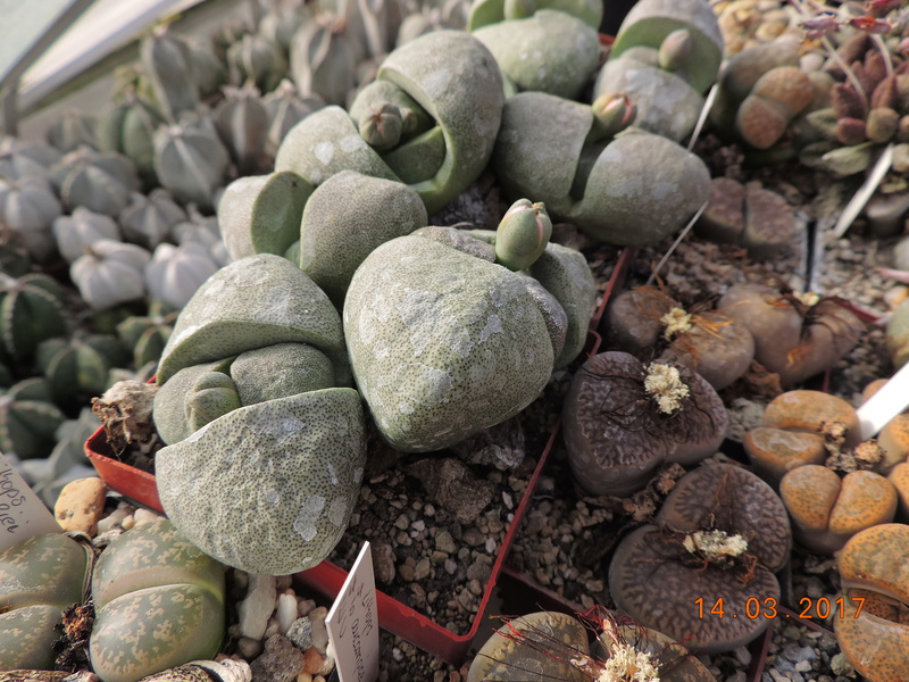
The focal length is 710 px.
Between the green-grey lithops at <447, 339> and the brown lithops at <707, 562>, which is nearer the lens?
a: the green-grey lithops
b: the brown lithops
a
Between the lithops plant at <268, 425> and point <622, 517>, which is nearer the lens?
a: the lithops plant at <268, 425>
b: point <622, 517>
a
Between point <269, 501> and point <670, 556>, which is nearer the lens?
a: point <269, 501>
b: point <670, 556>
a
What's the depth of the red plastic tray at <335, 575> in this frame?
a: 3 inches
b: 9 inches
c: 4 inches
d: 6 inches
d
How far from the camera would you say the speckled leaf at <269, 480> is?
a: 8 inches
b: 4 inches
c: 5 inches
c
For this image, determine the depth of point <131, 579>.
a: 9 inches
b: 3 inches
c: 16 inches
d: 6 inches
d
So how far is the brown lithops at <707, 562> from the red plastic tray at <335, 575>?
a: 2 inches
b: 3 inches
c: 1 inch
b
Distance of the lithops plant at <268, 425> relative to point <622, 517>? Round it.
4 inches
